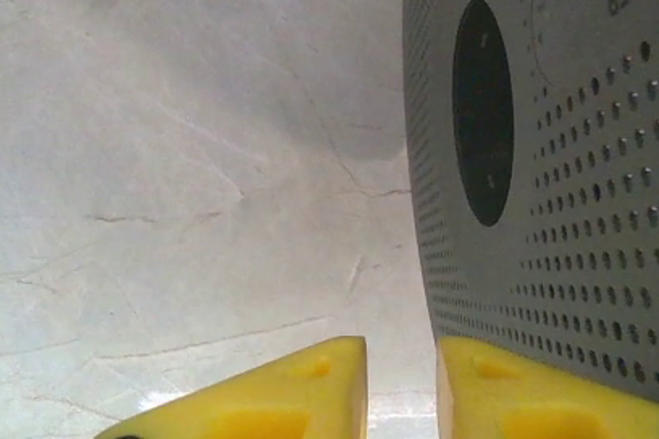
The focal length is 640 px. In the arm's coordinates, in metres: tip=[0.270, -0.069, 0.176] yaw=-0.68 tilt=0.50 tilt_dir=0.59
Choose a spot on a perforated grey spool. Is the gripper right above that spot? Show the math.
Perforated grey spool: pixel (595, 233)
Going straight down, the gripper lands at: (334, 230)
Offset right in the image ≈ 0.024 m
Offset up in the image ≈ 0.021 m
Image right, in the arm's axes = (cos(yaw), sin(yaw)) = (cos(-0.68), sin(-0.68)) = (0.778, -0.629)
Image up, in the arm's axes = (-sin(yaw), cos(yaw)) = (0.629, 0.778)
Move = offset right * image right + offset up * image up = 0.024 * (0.778, -0.629) + 0.021 * (0.629, 0.778) = (0.032, 0.001) m
New position = tip + move = (0.270, -0.069) + (0.032, 0.001) = (0.302, -0.068) m
Distance to move = sqrt(0.032^2 + 0.001^2) = 0.032 m
Lined up (within 0.02 m)? 0.032 >= 0.02, so no
